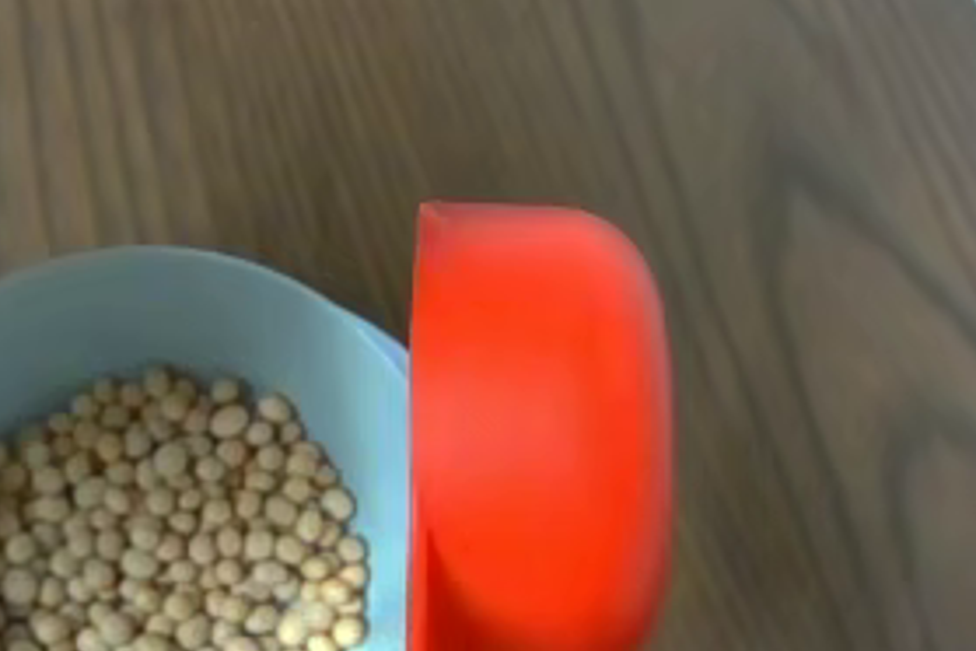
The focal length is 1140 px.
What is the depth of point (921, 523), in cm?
32.8
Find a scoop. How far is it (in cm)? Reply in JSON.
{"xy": [540, 344], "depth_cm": 11.5}
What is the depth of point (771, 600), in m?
0.314
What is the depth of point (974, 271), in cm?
35.9
